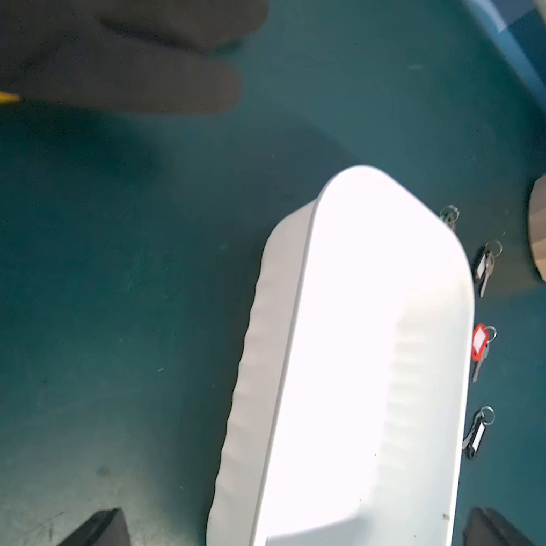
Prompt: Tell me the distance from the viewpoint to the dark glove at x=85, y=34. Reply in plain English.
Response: Measured from the camera, the dark glove at x=85, y=34 is 14.3 cm away.

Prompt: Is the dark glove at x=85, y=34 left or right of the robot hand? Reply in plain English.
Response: Measured against the claw, the dark glove at x=85, y=34 lies left.

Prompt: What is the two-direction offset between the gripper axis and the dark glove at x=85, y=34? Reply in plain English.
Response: To center the dark glove at x=85, y=34 on the tool axis, the gripper moves 8.4 cm to the left and 11.3 cm up.

